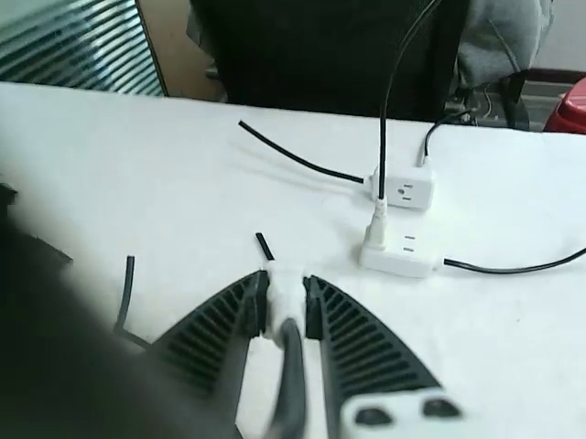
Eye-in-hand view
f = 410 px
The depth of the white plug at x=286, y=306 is 4.8 inches.
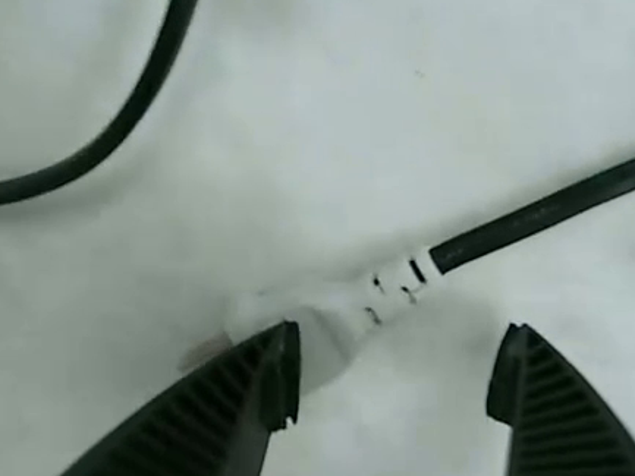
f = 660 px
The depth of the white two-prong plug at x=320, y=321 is 5.6 inches.
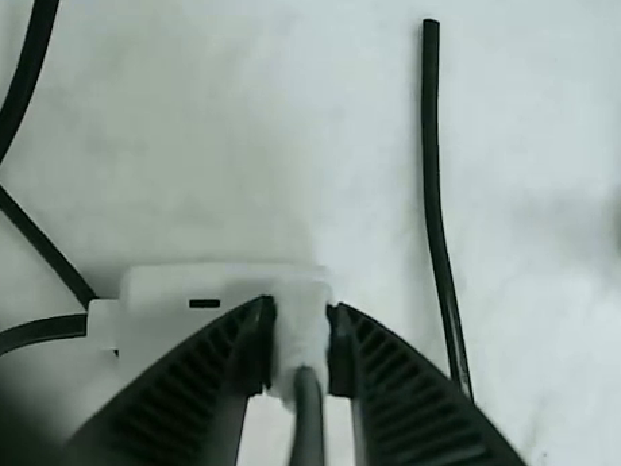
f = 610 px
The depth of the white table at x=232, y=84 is 6.2 inches.
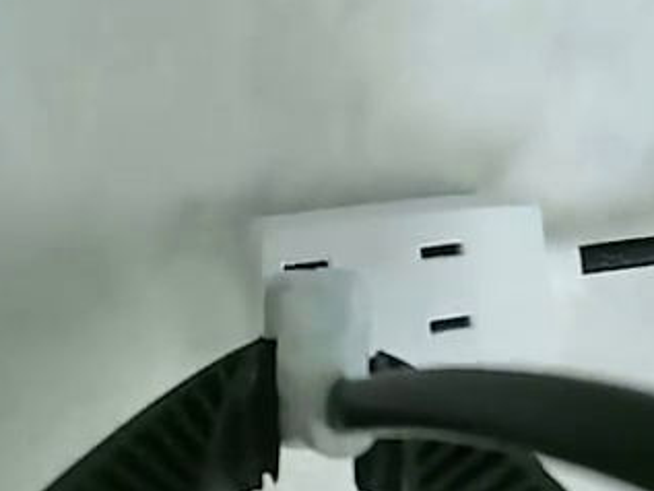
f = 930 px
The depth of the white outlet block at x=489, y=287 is 5.7 inches.
